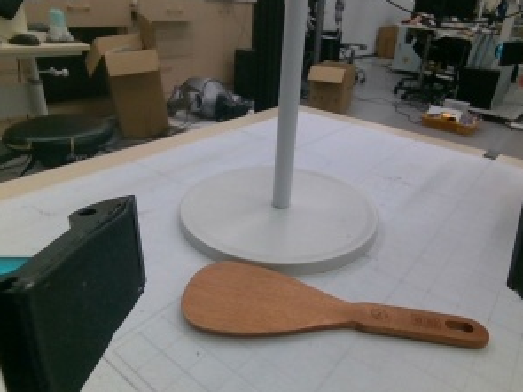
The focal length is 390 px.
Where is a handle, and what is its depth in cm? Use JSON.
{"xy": [380, 320], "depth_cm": 27.4}
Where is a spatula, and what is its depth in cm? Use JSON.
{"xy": [243, 300], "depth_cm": 28.4}
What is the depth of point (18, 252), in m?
0.326
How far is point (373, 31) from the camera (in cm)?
500.9
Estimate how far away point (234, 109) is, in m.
2.584
